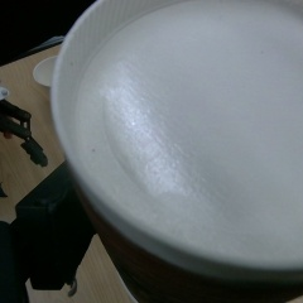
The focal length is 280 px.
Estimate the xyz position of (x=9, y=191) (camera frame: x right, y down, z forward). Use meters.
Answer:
(-0.223, 0.063, 0.465)

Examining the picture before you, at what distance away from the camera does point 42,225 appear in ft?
0.221

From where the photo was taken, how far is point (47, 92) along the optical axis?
567 mm

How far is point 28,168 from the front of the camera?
483 mm

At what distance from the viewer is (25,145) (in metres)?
0.363

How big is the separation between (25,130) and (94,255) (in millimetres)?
192

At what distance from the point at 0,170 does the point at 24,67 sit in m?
0.241

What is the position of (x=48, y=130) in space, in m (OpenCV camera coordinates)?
(-0.183, -0.038, 0.519)

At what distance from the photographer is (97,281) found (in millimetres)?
382

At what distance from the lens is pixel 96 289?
0.377 metres

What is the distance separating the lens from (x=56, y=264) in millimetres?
71

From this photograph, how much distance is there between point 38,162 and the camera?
370mm
